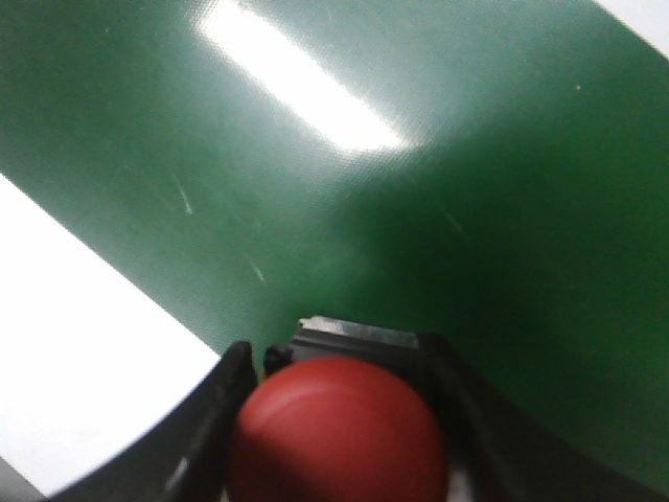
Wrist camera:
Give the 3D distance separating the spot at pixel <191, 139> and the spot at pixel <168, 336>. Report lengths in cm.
around 12cm
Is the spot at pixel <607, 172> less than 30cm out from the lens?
yes
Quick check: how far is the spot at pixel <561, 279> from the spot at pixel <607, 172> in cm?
around 3cm
